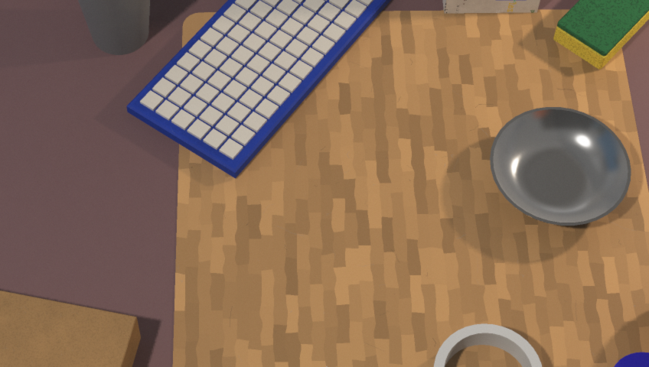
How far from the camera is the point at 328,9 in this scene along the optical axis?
4.462 feet

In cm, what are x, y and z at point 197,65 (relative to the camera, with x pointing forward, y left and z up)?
(132.2, 12.5, 11.6)

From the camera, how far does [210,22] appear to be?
1351 mm

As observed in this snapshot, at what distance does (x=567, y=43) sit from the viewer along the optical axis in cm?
135.5

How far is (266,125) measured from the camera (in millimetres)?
1287

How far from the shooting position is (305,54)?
1.329 metres

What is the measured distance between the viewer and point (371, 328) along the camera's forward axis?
3.913 feet

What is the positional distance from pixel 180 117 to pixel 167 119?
1.3cm

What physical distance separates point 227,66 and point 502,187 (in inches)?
11.55

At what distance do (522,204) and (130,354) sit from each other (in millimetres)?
384

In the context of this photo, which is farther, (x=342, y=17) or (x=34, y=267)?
(x=342, y=17)

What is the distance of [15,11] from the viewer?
53.96 inches

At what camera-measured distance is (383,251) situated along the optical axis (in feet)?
4.048

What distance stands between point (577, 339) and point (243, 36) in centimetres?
44.0

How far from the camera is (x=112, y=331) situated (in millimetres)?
1139

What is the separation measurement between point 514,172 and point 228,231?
276 millimetres

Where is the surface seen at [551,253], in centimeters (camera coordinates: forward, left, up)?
(123.8, -20.8, -6.4)

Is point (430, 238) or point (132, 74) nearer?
point (430, 238)

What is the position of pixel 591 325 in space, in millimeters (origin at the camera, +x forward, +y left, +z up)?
(1200, -238, -126)

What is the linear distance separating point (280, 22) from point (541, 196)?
0.314 metres

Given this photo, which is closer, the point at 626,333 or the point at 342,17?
the point at 626,333
